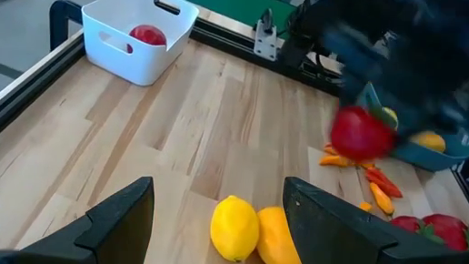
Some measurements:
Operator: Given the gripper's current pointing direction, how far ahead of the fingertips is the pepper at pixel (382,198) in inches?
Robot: Approximately 11.6 in
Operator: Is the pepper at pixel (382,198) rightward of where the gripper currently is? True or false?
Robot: True
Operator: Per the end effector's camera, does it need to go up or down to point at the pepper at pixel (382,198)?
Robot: Down
